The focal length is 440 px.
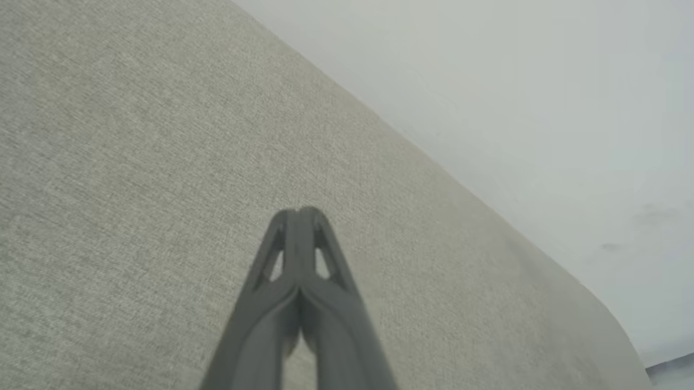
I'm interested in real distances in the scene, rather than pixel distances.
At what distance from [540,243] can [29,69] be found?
2.837ft

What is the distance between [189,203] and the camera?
0.737ft

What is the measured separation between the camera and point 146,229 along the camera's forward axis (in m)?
0.200

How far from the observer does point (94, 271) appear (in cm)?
17.5

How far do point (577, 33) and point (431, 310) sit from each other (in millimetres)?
479

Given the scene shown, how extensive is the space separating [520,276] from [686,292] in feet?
2.326

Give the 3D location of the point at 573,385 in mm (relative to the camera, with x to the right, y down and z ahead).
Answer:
(206, 174, 410)

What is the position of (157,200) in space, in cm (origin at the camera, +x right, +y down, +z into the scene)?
(-9.4, 0.3, 21.2)

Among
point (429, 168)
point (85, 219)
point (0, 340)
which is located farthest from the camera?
point (429, 168)

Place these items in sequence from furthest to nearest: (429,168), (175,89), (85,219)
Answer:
(429,168)
(175,89)
(85,219)

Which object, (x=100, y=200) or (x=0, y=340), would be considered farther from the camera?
(x=100, y=200)

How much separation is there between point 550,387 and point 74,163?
389 mm

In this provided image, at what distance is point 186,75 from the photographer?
28.1 cm

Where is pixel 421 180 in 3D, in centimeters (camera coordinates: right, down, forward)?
(7.3, -1.5, 44.6)

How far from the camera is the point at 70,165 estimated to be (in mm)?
190

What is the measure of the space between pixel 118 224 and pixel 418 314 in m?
0.201

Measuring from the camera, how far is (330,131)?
372mm

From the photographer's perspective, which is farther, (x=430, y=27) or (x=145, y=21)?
(x=430, y=27)

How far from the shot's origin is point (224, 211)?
0.237m

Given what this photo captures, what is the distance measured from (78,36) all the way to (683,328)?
4.143ft

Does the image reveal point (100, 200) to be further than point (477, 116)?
No

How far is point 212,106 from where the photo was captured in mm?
280

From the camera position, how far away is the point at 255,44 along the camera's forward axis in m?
0.382
